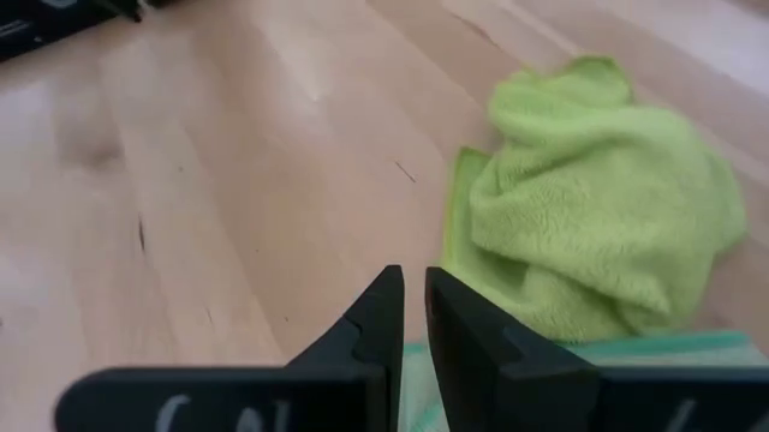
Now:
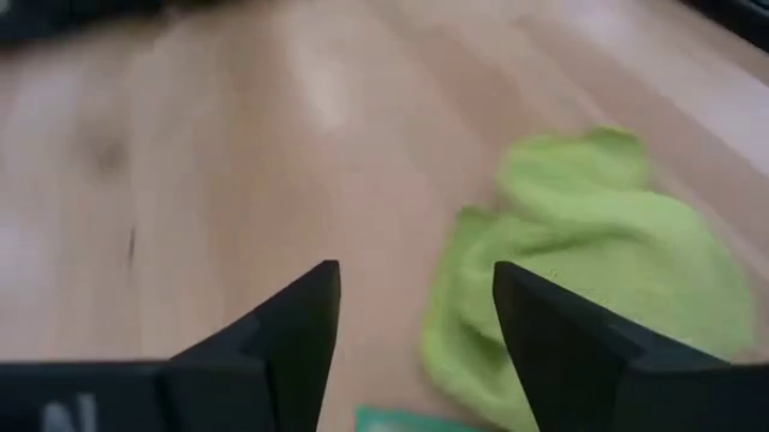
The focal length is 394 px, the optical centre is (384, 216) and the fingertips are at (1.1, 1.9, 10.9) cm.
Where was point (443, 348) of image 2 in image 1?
[463, 272]
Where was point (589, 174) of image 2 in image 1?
[575, 99]
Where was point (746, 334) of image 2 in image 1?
[741, 219]
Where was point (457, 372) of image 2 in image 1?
[481, 290]
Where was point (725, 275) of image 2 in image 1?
[714, 168]
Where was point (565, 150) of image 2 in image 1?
[549, 81]
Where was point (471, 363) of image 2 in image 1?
[493, 281]
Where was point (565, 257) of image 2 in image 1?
[566, 173]
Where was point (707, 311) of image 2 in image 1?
[705, 199]
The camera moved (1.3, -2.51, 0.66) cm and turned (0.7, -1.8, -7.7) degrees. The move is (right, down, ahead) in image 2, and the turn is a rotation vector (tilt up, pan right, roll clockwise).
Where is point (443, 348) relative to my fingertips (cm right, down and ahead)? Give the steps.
Match in image 1: (463, 272)
Lens distortion: small
With the camera's turn undone = (463, 272) rotated by (-0.7, 1.8, 7.7) degrees = (467, 288)
Disparity in y = 288 − 348 = -60 px
Pixels from centre = 288 − 216 = 72 px
Depth = (focal length × move down − pixels from centre × move ahead) / disparity = (394 × (-2.51) − 72 × 0.66) / (-60) = (-988.94 − 47.52) / (-60) = -1036.46 / (-60) = 17.3 cm
Right of the camera = (x − centre x) × depth / focal length = (443 − 384) × 17.3 / 394 = 2.6 cm
Down from the camera = (y − centre y) × depth / focal length = (348 − 216) × 17.3 / 394 = 5.8 cm
Offset = (right, down, depth) − fingertips = (2.6, 5.8, 17.3) − (1.1, 1.9, 10.9) = (1.5, 3.9, 6.4) cm
Between the fingers? no
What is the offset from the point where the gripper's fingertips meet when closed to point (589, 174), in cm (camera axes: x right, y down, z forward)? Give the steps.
Match in image 1: (575, 99)
Lens distortion: small
With the camera's turn undone = (575, 99) rotated by (-0.7, 1.8, 7.7) degrees = (604, 130)
Disparity in y = 130 − 174 = -44 px
Pixels from centre = 130 − 216 = -86 px
Depth = (focal length × move down − pixels from centre × move ahead) / disparity = (394 × (-2.51) − (-86) × 0.66) / (-44) = (-988.94 − (-56.76)) / (-44) = -932.18 / (-44) = 21.2 cm
Right of the camera = (x − centre x) × depth / focal length = (589 − 384) × 21.2 / 394 = 11.0 cm
Down from the camera = (y − centre y) × depth / focal length = (174 − 216) × 21.2 / 394 = -2.3 cm
Offset = (right, down, depth) − fingertips = (11.0, -2.3, 21.2) − (1.1, 1.9, 10.9) = (9.9, -4.2, 10.3) cm
Between the fingers? no
